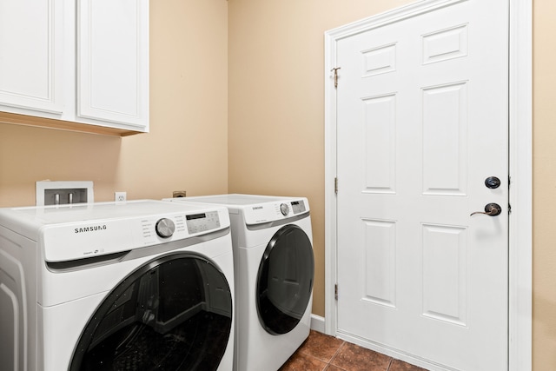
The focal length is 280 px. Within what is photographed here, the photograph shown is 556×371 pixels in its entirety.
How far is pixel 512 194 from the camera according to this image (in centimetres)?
139

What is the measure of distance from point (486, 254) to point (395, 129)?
834 millimetres

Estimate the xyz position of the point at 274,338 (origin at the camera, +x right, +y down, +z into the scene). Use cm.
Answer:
(-2, 81, 149)

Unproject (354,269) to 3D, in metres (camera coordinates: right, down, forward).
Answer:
(0.51, 0.56, 1.87)

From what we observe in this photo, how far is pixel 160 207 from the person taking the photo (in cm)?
127

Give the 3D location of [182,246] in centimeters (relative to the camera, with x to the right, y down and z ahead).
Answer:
(-35, 22, 102)

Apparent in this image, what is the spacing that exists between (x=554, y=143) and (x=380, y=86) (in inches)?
35.4

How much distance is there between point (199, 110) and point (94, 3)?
102cm

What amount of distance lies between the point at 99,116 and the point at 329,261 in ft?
5.24

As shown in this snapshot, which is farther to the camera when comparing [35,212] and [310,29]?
[310,29]

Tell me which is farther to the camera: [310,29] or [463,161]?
[310,29]

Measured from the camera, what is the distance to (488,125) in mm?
1450

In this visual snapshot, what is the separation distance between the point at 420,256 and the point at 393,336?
1.75 feet

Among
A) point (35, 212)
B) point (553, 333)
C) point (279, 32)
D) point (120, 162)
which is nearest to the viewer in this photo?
point (35, 212)

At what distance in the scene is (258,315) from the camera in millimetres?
1366

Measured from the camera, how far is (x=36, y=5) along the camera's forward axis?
1.09 metres

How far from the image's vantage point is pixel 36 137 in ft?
4.52

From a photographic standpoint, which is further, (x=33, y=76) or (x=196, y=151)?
(x=196, y=151)

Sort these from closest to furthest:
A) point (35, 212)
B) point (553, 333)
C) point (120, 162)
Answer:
point (35, 212)
point (553, 333)
point (120, 162)

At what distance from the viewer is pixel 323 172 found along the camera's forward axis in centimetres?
198

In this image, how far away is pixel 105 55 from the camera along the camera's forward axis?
130cm

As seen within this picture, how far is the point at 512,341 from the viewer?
138 cm

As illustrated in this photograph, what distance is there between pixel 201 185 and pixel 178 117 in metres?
0.54
